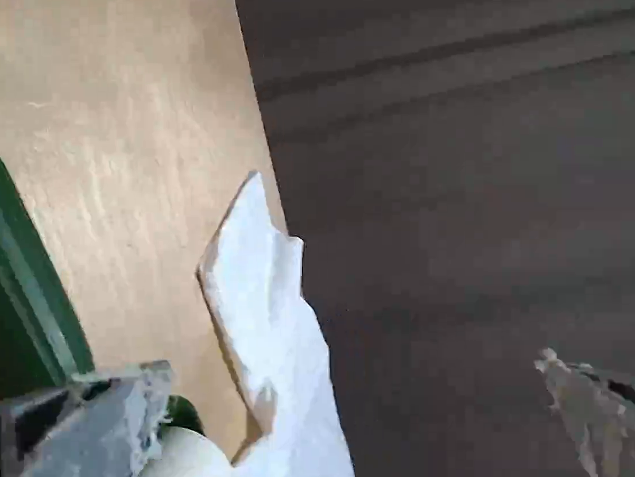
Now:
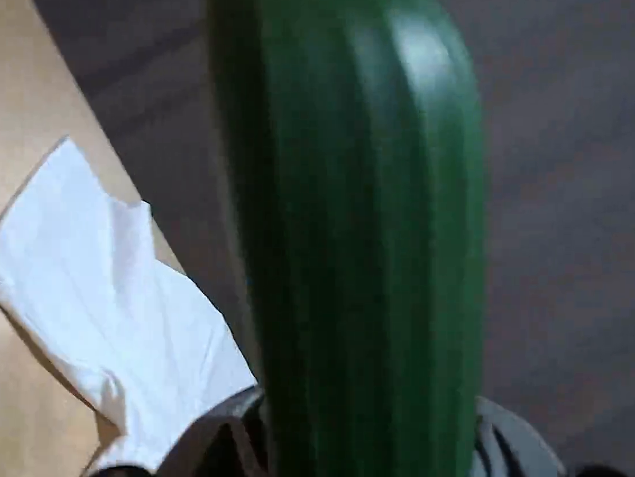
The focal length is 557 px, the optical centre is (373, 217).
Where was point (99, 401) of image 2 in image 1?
[253, 401]
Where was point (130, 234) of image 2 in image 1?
[284, 263]
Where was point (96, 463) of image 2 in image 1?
[245, 451]
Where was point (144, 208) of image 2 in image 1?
[296, 242]
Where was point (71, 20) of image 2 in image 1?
hidden
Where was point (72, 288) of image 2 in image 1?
[248, 302]
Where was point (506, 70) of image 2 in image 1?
[610, 182]
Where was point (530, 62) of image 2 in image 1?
[634, 180]
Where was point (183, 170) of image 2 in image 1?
[293, 197]
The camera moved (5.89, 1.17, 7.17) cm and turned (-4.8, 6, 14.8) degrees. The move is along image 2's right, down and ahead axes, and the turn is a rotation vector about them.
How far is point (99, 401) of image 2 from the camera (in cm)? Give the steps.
Same point in image 1: (253, 401)
Lens distortion: too large to triangulate
Estimated depth ≈ 27.7 cm
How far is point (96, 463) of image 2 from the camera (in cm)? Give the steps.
Same point in image 1: (245, 451)
Lens distortion: too large to triangulate
Estimated depth ≈ 24.9 cm
